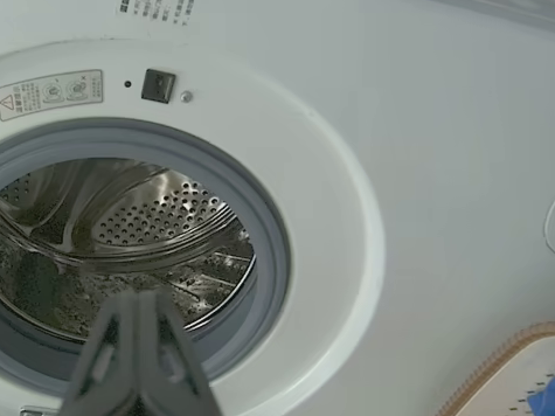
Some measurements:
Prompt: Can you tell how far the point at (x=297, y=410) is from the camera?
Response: 25.2 in

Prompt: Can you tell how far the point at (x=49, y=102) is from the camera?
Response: 16.5 in

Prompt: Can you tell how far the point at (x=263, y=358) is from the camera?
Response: 24.0 in

